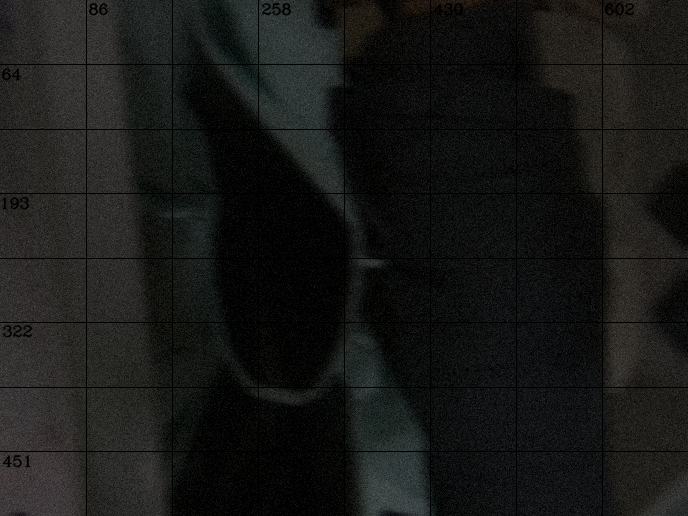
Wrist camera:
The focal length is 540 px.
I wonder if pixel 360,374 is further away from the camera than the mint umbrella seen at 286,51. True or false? true
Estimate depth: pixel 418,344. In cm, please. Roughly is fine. From the look of it, pixel 418,344 is 16 cm from the camera.
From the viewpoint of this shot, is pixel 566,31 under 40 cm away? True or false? true
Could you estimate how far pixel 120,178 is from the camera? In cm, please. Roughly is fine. The photo places pixel 120,178 at a depth of 8 cm.
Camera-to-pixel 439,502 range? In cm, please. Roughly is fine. The estimated depth of pixel 439,502 from the camera is 17 cm.
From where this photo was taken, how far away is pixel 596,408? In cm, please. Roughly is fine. From the lens, pixel 596,408 is about 17 cm away.
